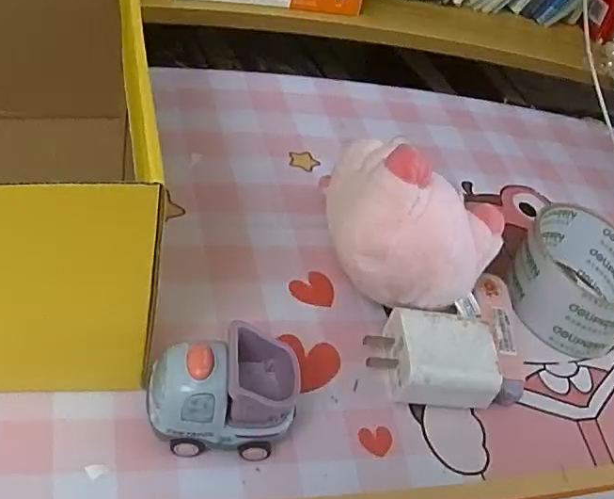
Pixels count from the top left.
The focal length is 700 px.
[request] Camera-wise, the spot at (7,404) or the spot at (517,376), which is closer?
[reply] the spot at (7,404)
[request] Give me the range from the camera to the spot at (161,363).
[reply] 10.9 inches
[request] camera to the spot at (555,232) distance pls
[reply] 16.9 inches
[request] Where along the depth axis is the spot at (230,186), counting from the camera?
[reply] 16.4 inches
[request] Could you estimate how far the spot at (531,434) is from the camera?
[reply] 13.4 inches
